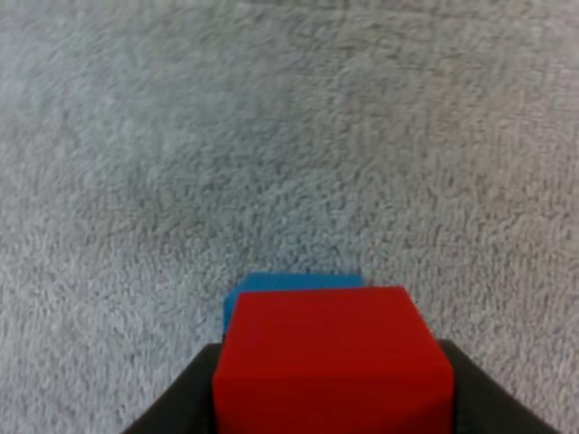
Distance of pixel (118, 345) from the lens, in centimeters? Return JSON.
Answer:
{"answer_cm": 19.6}
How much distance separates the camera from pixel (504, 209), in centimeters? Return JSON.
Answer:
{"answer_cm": 18.6}
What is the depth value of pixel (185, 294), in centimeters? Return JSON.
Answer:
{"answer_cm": 19.3}
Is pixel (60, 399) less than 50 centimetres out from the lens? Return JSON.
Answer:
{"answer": true}
